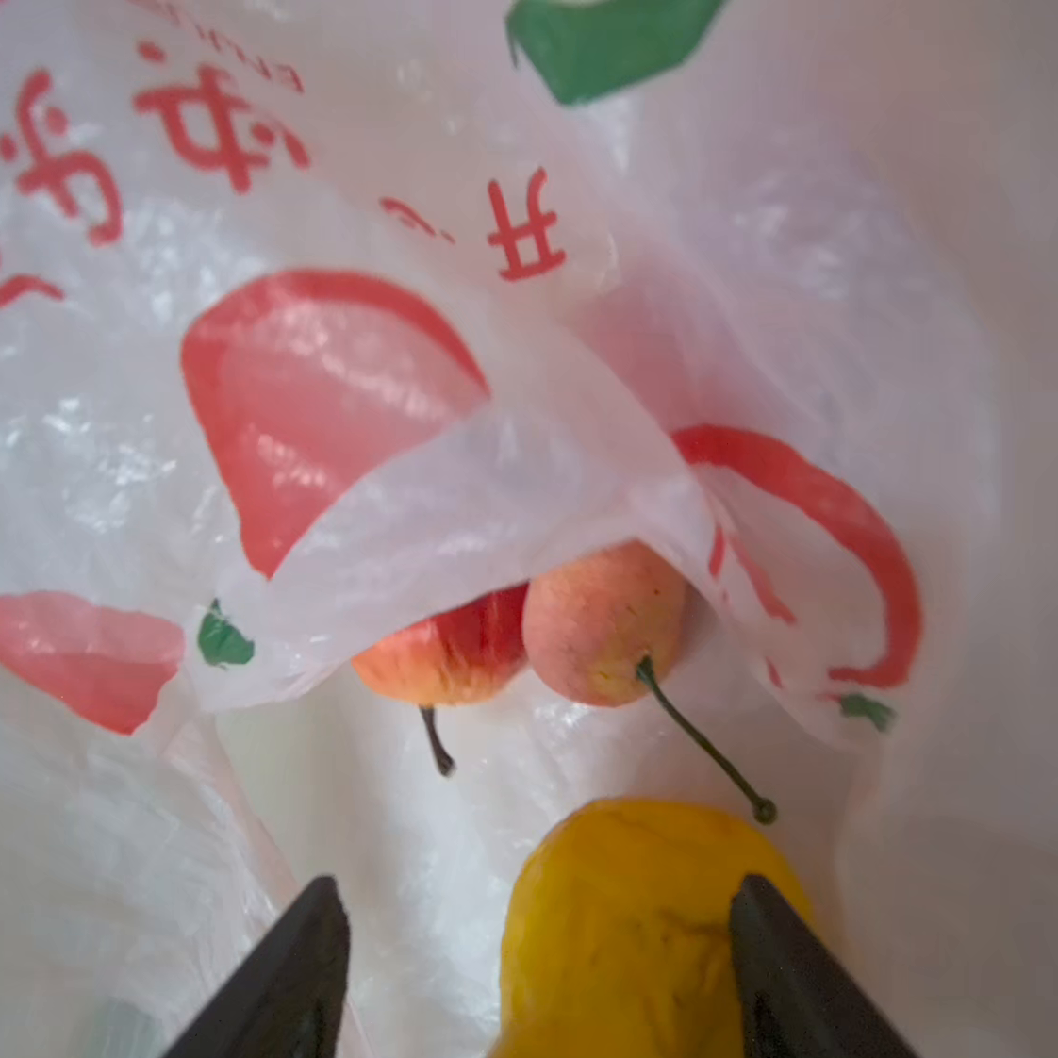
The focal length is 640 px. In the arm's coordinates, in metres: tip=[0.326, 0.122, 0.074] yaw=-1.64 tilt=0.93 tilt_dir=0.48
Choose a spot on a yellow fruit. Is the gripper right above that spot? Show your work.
Yellow fruit: pixel (621, 969)
Spot straight below the gripper: (692, 854)
Offset right in the picture ≈ 0.010 m (as if seen from straight overhead; perspective puts the point's pixel left of the landing spot)
Offset up in the picture ≈ -0.008 m
Picture right, in the arm's axes = (cos(yaw), sin(yaw)) = (cos(-1.64), sin(-1.64)) = (-0.069, -0.998)
Picture up, in the arm's axes = (-sin(yaw), cos(yaw)) = (0.998, -0.069)
Move = offset right * picture right + offset up * picture up = 0.010 * (-0.069, -0.998) + (-0.008) * (0.998, -0.069) = (-0.009, -0.009) m
Goal = tip + move = (0.326, 0.122) + (-0.009, -0.009) = (0.317, 0.113) m
Distance to move = sqrt((-0.009)^2 + (-0.009)^2) = 0.013 m
Lined up (within 0.02 m)? 0.013 < 0.02, so yes
